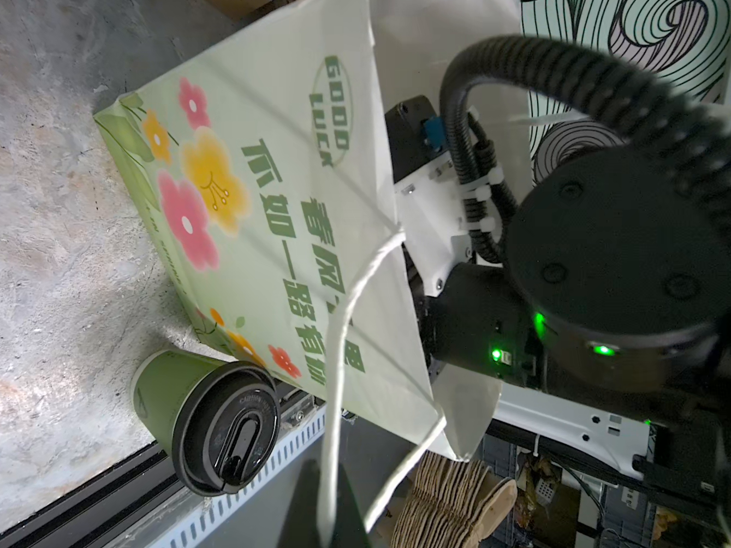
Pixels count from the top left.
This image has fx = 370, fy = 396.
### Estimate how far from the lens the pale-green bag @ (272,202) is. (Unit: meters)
0.164 m

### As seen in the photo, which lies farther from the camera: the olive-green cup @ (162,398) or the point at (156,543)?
the point at (156,543)

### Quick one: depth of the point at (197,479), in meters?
0.248 m

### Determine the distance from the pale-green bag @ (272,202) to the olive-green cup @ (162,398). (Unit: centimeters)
18.1 cm

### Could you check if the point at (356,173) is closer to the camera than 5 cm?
nope

